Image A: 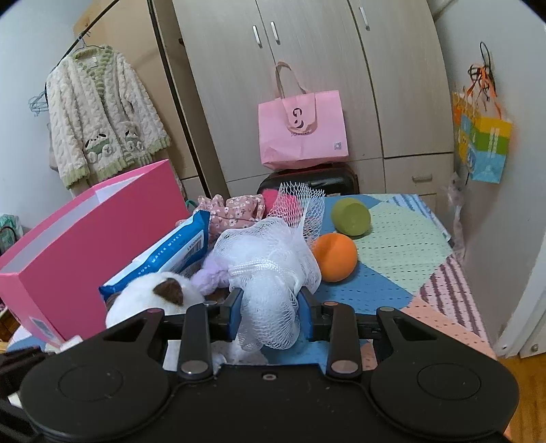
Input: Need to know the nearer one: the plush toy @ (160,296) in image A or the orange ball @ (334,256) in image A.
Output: the plush toy
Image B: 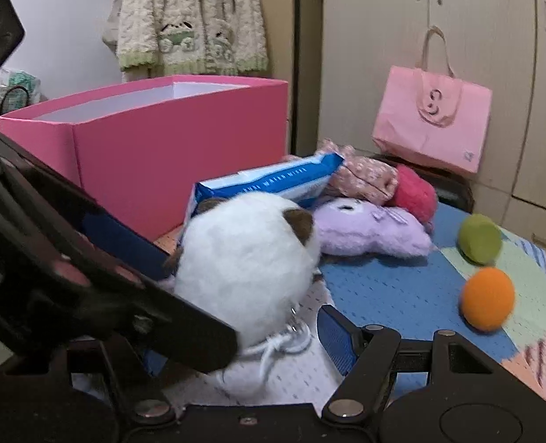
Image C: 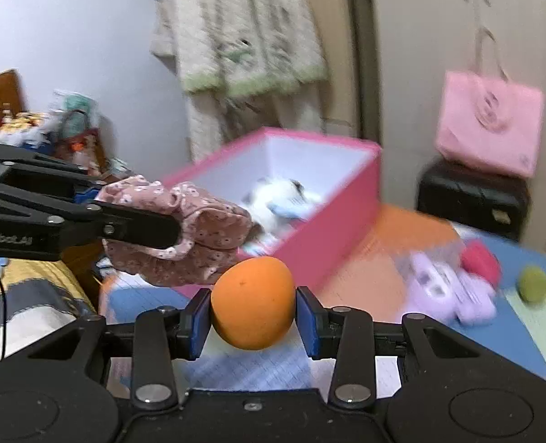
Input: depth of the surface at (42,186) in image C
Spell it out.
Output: seventeen centimetres
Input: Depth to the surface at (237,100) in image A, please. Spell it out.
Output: ninety-three centimetres
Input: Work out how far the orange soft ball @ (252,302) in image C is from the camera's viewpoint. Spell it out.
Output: thirteen centimetres
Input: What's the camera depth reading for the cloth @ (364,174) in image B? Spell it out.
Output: twenty-five centimetres
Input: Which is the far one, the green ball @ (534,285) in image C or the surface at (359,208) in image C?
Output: the surface at (359,208) in image C
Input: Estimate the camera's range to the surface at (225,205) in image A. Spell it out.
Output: twenty-five centimetres
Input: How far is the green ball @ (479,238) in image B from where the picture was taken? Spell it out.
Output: twenty-five centimetres
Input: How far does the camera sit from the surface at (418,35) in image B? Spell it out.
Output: eighty-two centimetres
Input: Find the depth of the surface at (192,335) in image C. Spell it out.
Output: ten centimetres
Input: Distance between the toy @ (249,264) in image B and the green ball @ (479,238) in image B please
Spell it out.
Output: twenty-two centimetres
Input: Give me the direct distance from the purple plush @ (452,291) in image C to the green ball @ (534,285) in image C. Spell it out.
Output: twelve centimetres
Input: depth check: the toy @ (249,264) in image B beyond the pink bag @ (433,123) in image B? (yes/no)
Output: no
